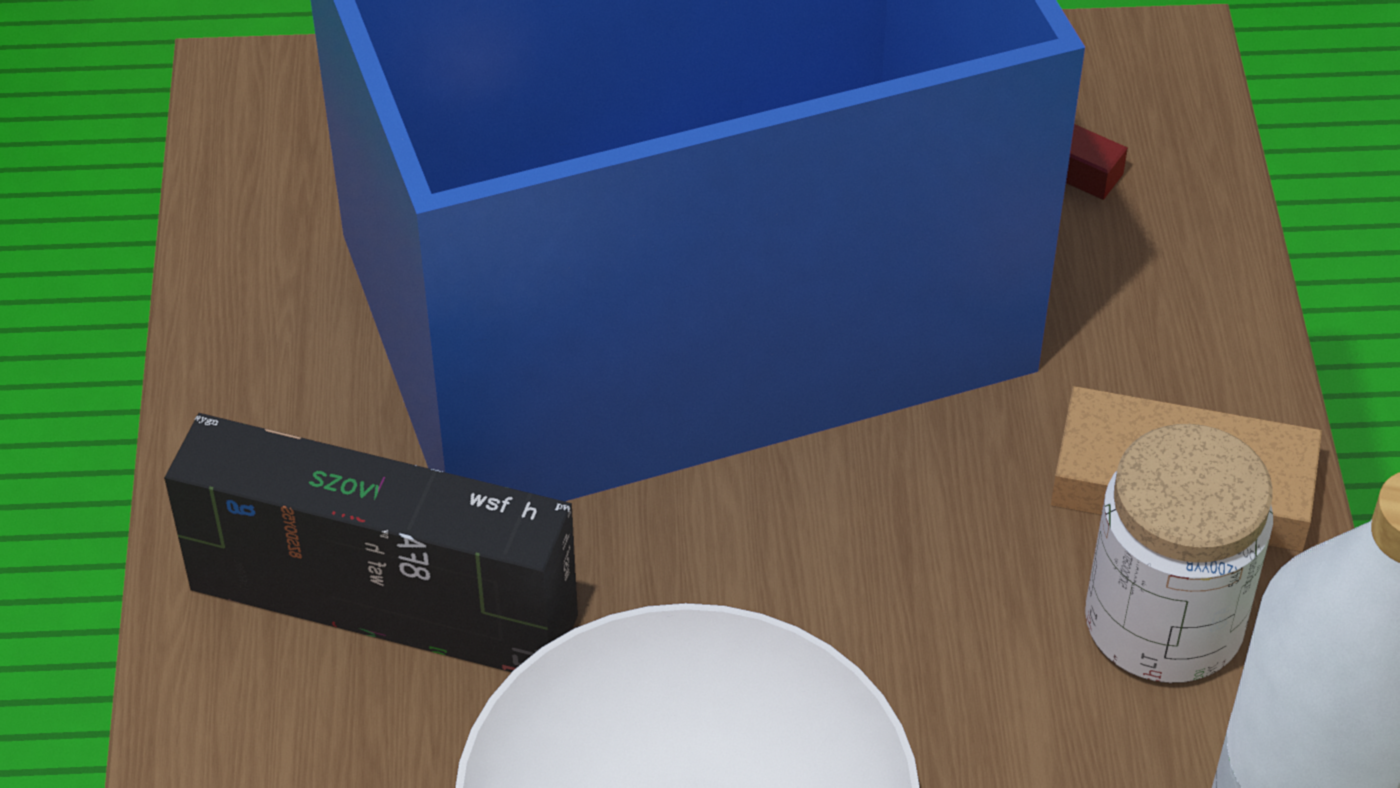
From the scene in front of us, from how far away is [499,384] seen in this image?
128.4cm

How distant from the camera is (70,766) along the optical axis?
2.053 meters

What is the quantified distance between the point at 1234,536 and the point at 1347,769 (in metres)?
0.207

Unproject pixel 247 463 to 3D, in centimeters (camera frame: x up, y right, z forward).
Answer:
(-3.1, -20.0, 126.9)

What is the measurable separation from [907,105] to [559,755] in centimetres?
32.0

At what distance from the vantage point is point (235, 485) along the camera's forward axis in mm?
1261

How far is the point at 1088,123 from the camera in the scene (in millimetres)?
1525

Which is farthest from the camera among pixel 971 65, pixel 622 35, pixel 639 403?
pixel 622 35

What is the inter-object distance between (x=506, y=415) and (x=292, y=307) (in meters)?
0.190

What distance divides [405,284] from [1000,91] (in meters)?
0.276

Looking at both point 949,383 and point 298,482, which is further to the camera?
point 949,383

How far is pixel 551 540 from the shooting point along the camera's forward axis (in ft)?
4.077

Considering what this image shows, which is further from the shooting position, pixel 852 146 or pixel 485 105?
pixel 485 105

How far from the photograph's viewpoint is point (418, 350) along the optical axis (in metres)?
1.296

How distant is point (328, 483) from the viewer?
4.141ft

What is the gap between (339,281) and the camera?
1.453 meters

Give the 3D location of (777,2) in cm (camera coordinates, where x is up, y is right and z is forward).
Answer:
(19.6, 3.9, 144.0)
